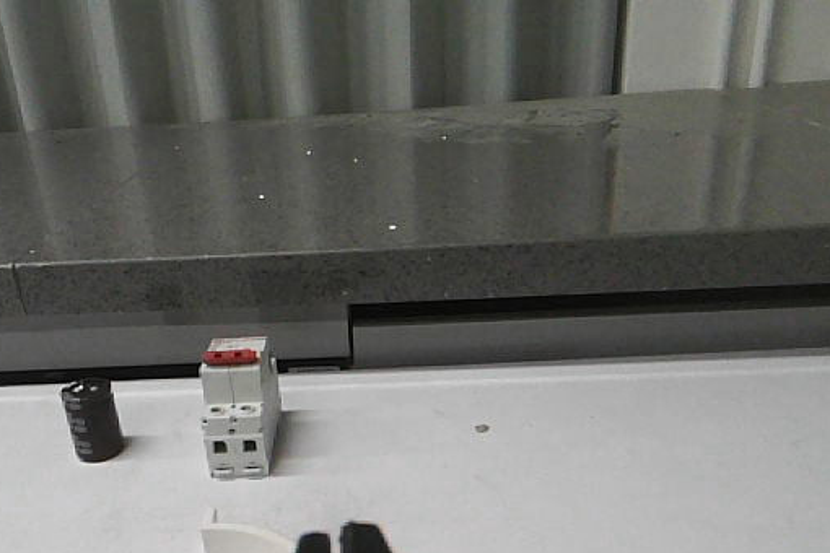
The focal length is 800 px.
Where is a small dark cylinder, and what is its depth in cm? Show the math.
Position in the image: (88, 402)
Endpoints: (83, 379), (103, 460)
Size in pixels = sqrt((103 - 83)**2 + (460 - 379)**2) = 83 px
True size ~ 5.2 cm
Distance = focal length * true size / size in pixels = 800 * 5.2 / 83 = 50.1 cm
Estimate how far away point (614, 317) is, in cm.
56.9
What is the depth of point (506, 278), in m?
0.540
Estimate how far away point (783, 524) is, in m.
0.408
